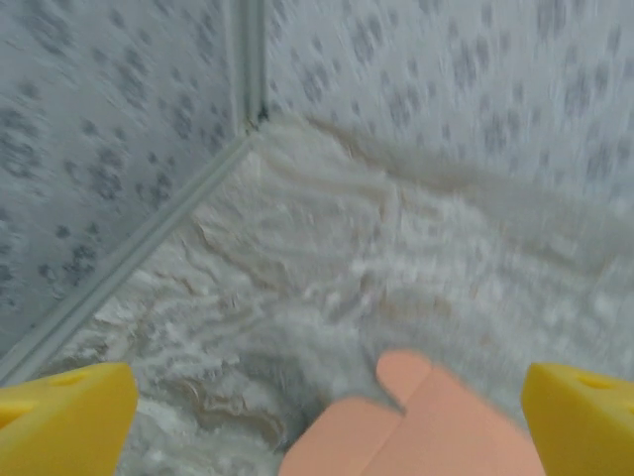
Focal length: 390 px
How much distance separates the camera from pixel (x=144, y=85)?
35.1 centimeters.
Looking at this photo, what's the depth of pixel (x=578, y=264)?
35.6 centimeters.
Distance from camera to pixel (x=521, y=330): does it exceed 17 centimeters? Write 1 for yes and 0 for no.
1
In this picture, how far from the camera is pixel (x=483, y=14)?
37.8 centimeters.
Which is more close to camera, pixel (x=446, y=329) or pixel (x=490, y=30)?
Pixel (x=446, y=329).
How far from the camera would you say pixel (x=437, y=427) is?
24.4 centimeters.
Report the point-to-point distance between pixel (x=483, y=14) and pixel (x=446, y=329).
30.8 centimeters.
